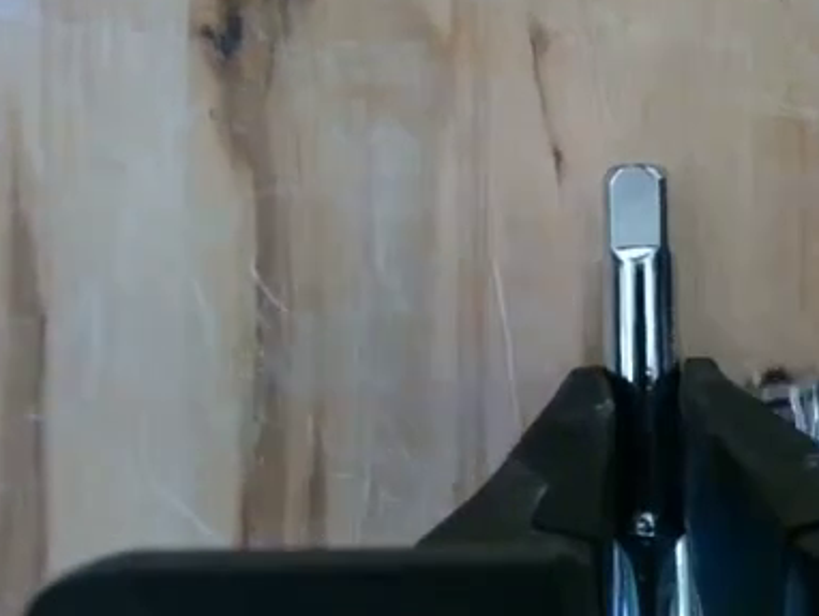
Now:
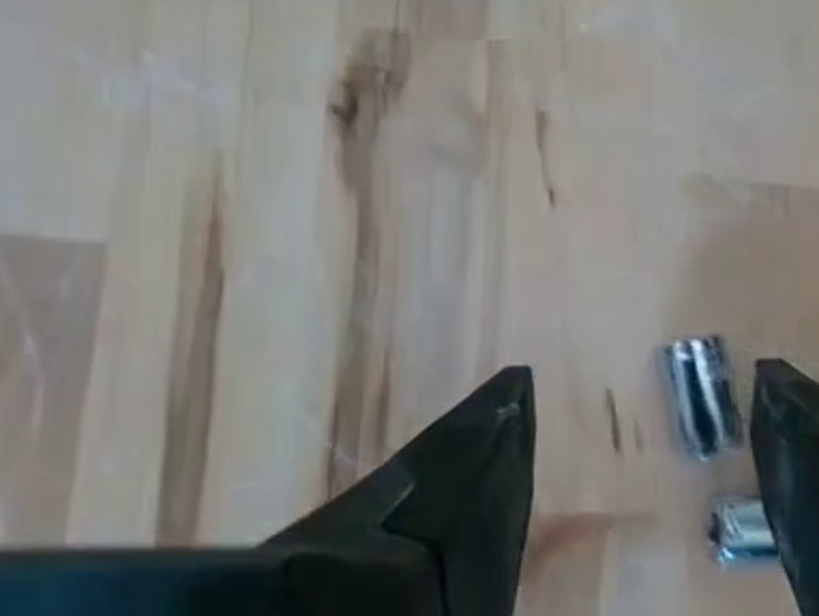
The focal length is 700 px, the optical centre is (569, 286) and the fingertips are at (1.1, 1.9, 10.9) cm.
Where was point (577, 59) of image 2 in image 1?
out of view
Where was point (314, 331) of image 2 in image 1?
[198, 393]
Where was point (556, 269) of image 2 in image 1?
[570, 275]
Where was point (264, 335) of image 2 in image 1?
[120, 405]
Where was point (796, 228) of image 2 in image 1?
out of view
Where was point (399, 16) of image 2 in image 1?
out of view
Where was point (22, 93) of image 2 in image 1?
out of view
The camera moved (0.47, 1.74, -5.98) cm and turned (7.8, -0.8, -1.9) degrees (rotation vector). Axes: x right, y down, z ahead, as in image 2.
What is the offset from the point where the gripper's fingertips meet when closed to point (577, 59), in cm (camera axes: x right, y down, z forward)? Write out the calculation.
Same point in image 1: out of view, so can't triangulate
Estimated depth ≈ 17.9 cm
Right of the camera = (x − centre x) × depth / focal length = (577 − 569) × 17.9 / 700 = 0.2 cm
Down from the camera = (y − centre y) × depth / focal length = (59 − 286) × 17.9 / 700 = -5.8 cm
Offset = (right, down, depth) − fingertips = (0.2, -5.8, 17.9) − (1.1, 1.9, 10.9) = (-0.9, -7.7, 7.0) cm
Between the fingers? no
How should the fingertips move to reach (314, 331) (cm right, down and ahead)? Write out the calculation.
Same point in image 1: (198, 393)
Lens distortion: small
With the camera's turn undone = (198, 393) rotated by (-7.8, 0.8, 1.9) degrees = (195, 479)
Disparity in y = 479 − 331 = 148 px
Pixels from centre = 479 − 286 = 193 px
Depth = (focal length × move down − pixels from centre × move ahead) / disparity = (700 × 1.74 − 193 × (-5.98)) / 148 = (1218 − (-1154.14)) / 148 = 2372.14 / 148 = 16.0 cm
Right of the camera = (x − centre x) × depth / focal length = (314 − 569) × 16.0 / 700 = -5.8 cm
Down from the camera = (y − centre y) × depth / focal length = (331 − 286) × 16.0 / 700 = 1.0 cm
Offset = (right, down, depth) − fingertips = (-5.8, 1.0, 16.0) − (1.1, 1.9, 10.9) = (-6.9, -0.9, 5.1) cm
Between the fingers? no
